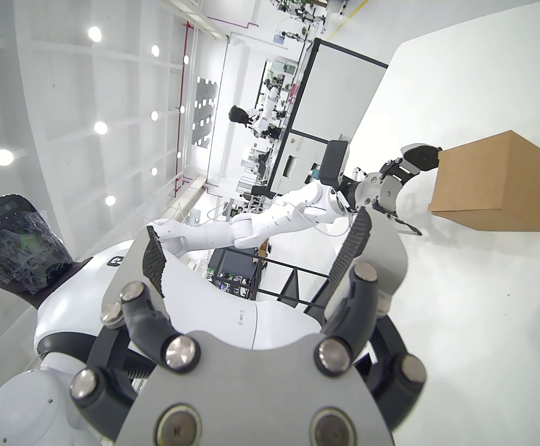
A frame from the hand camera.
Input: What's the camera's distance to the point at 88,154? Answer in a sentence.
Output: Its depth is about 3.82 metres.
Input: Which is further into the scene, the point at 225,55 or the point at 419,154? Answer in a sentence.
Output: It's the point at 225,55.
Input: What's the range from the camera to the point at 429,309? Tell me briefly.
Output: Roughly 0.28 metres.
